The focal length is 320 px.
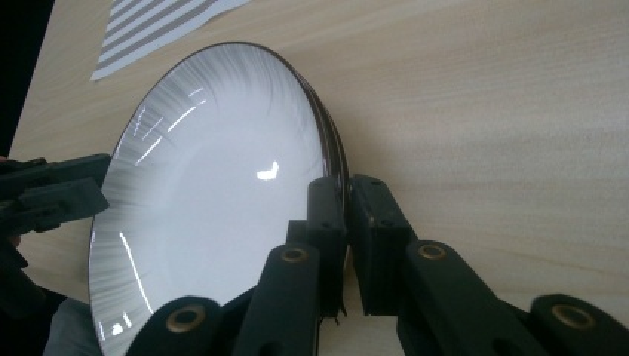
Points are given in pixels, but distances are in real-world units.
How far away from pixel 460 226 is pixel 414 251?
8.0cm

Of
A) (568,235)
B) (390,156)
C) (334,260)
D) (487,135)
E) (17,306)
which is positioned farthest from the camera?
(17,306)

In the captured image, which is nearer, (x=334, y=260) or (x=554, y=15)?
(x=334, y=260)

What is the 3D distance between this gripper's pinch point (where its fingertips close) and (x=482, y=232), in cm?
6.8

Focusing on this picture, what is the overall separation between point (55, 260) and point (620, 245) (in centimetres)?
46.0

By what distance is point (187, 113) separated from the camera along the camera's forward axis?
21.3 centimetres

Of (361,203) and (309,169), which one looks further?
(309,169)

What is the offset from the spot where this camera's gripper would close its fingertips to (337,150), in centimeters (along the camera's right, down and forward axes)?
(0.1, -1.8, 2.1)

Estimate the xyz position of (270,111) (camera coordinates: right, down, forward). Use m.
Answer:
(-0.026, -0.039, 0.193)

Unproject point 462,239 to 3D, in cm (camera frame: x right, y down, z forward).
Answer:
(6.4, 2.7, 13.9)

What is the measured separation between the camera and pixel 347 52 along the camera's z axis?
0.193m

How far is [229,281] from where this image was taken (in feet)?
0.620

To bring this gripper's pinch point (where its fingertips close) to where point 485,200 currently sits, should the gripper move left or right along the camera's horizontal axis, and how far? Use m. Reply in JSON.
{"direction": "right", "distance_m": 0.064}

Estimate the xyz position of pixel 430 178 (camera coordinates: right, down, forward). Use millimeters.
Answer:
(55, 0, 151)

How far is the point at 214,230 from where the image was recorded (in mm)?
205

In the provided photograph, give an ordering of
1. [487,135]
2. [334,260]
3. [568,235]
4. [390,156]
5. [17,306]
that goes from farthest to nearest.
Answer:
[17,306], [390,156], [487,135], [568,235], [334,260]

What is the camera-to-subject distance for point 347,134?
0.181m

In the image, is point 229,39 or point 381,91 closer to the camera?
point 381,91

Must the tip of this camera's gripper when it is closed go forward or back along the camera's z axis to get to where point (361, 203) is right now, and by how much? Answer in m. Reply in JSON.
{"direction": "back", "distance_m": 0.023}

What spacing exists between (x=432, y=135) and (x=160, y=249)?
18.4 centimetres

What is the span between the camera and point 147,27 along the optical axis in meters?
0.348

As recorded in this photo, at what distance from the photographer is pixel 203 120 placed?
214mm

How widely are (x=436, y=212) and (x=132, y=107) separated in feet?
1.034

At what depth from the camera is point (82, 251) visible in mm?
320

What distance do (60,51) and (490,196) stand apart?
626 mm

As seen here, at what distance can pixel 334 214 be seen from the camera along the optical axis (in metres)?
0.082

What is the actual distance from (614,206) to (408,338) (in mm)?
100
